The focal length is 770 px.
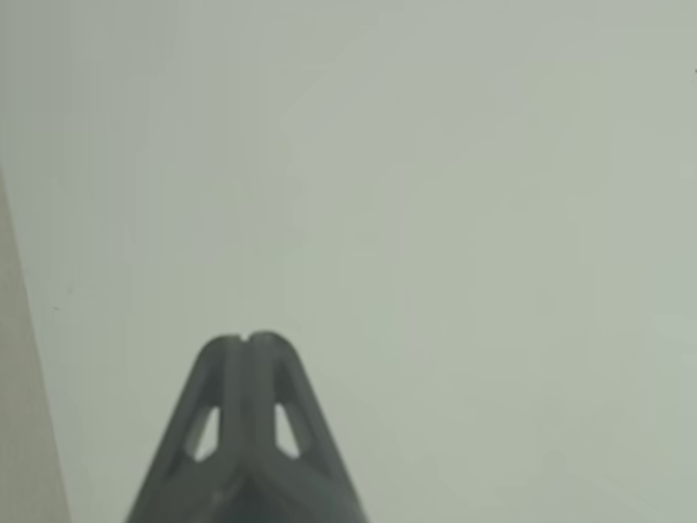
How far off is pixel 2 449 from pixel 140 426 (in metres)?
0.394

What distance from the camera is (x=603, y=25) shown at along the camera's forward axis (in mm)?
575

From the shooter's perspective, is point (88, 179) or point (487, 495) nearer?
point (88, 179)

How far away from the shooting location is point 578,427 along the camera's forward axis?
2.518 feet

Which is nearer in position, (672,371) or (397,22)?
(397,22)

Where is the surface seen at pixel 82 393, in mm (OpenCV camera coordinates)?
(-258, 127, 717)

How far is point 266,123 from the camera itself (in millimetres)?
595

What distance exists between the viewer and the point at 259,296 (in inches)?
26.59

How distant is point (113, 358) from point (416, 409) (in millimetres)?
294

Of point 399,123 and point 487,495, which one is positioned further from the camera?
point 487,495

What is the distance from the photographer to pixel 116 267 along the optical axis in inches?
25.51

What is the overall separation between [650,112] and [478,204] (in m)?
0.144

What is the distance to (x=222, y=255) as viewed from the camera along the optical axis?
0.650 meters

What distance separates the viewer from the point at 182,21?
1.806 ft

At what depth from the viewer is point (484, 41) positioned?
1.899 feet

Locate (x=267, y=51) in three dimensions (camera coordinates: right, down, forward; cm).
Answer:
(-6.1, -15.4, 56.7)

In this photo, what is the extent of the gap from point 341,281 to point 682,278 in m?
0.293

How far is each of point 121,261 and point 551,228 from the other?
363mm

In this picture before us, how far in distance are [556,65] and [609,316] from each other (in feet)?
0.780

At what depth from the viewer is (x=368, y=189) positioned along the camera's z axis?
0.631m

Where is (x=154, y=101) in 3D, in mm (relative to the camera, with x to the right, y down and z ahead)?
(-148, -122, 577)
